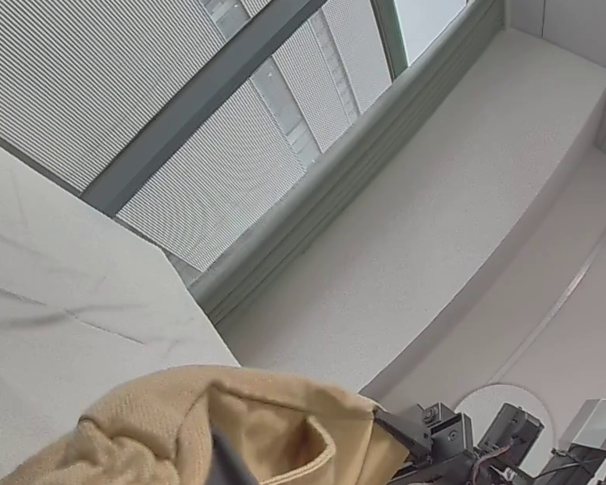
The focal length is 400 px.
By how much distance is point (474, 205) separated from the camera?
216.5 centimetres

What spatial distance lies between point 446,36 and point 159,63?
5.485ft

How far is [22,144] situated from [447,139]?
2169 millimetres

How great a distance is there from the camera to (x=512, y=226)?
2.081 metres

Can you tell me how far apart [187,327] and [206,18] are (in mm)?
1098

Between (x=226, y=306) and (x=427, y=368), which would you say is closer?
(x=226, y=306)

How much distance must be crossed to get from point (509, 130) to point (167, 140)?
1.908 m

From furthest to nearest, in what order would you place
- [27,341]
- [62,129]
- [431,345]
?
[431,345] > [62,129] > [27,341]

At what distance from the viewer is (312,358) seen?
205.6 centimetres

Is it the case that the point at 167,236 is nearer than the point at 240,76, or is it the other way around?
the point at 240,76

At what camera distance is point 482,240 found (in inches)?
82.51

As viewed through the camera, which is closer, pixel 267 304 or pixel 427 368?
pixel 267 304

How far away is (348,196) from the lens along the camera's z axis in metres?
2.274

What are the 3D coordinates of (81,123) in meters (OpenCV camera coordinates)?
(-0.745, -0.419, 1.209)

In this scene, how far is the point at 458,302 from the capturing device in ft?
7.033

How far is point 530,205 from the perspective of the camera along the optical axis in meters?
2.109

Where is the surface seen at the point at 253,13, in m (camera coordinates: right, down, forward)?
(-0.151, -0.901, 1.463)

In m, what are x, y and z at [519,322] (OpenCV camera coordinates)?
(1.376, 0.493, 2.525)

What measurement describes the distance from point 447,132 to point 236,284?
4.862 feet

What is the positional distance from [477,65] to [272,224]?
169.1 cm

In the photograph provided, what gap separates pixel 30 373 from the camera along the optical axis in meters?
0.432

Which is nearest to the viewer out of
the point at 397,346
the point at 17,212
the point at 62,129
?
the point at 17,212

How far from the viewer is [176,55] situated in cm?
134.0
